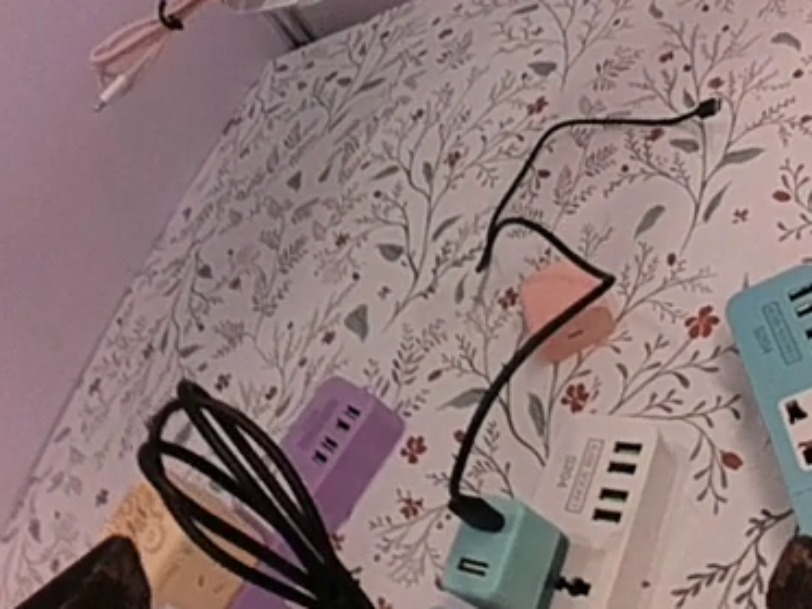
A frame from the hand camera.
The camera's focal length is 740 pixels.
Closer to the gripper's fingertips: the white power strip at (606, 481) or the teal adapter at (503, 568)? teal adapter
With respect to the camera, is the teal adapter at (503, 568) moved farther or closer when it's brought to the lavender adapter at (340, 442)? farther
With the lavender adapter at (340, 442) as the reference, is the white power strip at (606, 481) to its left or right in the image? right
